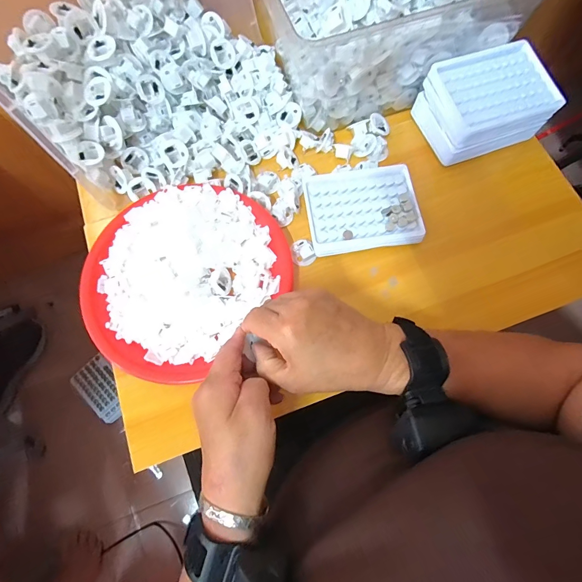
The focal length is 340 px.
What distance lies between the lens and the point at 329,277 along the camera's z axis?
0.40 m

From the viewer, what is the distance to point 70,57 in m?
0.38

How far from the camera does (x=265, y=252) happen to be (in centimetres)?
39.5

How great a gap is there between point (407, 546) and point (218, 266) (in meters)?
0.30

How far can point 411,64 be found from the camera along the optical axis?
0.40 m

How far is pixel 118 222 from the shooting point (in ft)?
1.32

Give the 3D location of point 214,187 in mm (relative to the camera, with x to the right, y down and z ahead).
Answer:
(-92, -125, 409)

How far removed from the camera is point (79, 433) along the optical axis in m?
0.96

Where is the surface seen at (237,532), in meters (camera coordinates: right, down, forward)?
(-0.037, 0.170, 0.239)

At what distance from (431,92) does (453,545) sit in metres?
0.45

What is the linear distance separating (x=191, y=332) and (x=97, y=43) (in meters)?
0.34

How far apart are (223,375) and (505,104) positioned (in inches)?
17.02

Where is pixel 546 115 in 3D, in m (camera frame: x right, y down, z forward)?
(0.310, -0.212, 0.413)

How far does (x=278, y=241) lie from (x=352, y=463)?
0.787 feet

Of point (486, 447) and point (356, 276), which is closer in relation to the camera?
point (486, 447)

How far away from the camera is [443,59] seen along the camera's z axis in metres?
0.40

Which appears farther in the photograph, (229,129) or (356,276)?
(229,129)

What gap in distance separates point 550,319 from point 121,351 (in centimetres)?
100.4

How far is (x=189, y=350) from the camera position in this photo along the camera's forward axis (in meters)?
0.37

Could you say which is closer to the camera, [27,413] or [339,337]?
[339,337]

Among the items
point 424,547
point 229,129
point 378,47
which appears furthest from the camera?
point 229,129

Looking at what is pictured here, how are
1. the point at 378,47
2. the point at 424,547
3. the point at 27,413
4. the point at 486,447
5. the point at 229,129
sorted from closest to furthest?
the point at 424,547 < the point at 486,447 < the point at 378,47 < the point at 229,129 < the point at 27,413

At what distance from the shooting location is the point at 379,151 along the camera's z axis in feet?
1.45
